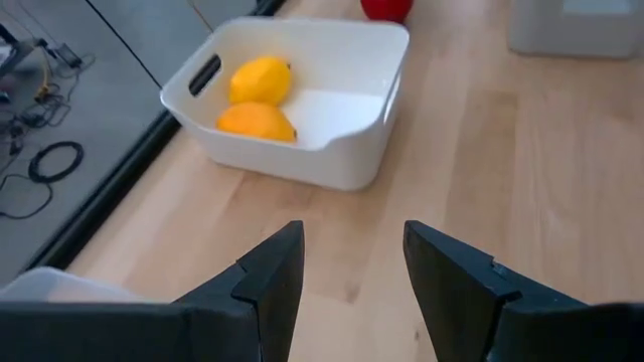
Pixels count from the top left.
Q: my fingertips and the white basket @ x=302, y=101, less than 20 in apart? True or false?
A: true
